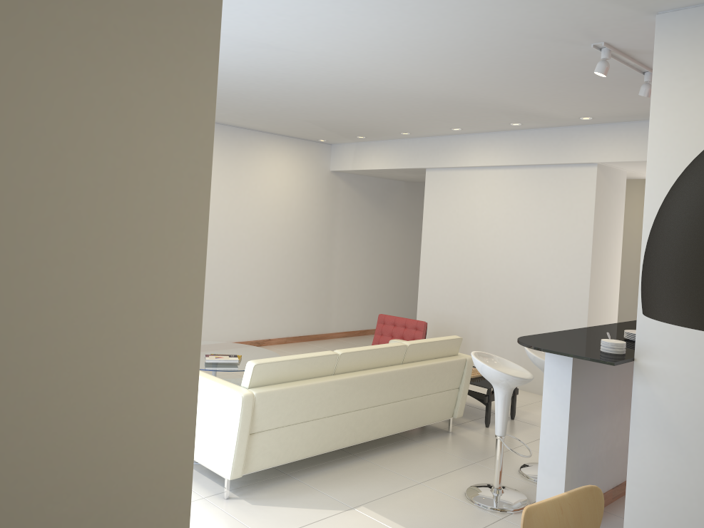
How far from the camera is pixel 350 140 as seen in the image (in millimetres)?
9651

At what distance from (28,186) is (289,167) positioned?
26.4ft

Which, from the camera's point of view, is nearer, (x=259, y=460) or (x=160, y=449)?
(x=160, y=449)

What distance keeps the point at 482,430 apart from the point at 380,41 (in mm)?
3751

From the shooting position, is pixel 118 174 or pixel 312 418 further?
pixel 312 418

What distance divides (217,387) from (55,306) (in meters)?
2.66

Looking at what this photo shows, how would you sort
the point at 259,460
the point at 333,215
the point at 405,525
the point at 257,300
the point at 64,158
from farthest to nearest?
1. the point at 333,215
2. the point at 257,300
3. the point at 259,460
4. the point at 405,525
5. the point at 64,158

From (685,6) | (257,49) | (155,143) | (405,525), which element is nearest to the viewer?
(155,143)

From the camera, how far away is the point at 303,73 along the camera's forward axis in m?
5.50

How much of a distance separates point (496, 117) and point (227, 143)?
3.84 m

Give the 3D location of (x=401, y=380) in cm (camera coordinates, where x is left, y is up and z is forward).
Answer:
(-40, -95, 523)

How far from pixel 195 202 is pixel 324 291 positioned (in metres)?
8.36

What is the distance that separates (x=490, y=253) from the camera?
8.15 m

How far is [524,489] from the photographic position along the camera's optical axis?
4.79 m

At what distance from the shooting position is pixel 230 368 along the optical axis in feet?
20.5

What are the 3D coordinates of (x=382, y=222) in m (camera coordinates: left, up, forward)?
(-0.55, 0.73, 11.19)

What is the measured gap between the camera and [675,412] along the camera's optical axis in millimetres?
3510

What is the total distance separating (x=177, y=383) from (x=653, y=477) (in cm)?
284

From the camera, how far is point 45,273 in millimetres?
1731

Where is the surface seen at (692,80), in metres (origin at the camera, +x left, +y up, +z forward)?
(-1.87, 1.00, 3.42)

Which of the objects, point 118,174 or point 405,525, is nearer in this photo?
point 118,174

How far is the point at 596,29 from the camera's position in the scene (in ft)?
12.8

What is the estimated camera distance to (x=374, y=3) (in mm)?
3673
